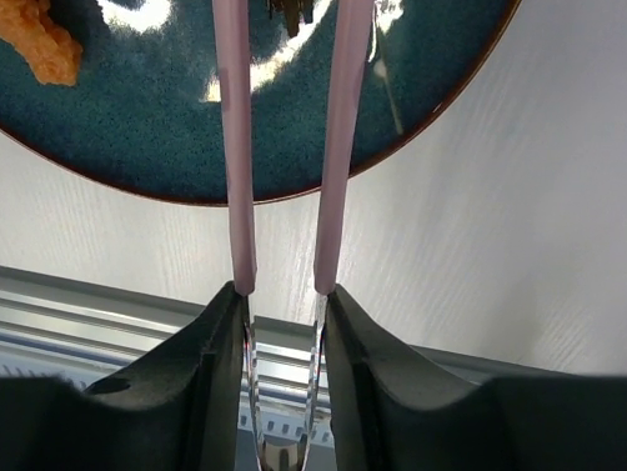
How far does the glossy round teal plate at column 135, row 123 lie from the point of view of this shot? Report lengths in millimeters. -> 189 millimeters
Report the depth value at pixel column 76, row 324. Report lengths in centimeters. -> 32.9 centimeters
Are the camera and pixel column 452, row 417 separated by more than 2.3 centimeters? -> yes
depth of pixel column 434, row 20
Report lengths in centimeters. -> 14.6 centimeters
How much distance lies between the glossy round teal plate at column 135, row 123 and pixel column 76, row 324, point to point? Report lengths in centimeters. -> 19.8 centimeters
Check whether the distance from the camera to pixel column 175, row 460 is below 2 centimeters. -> no
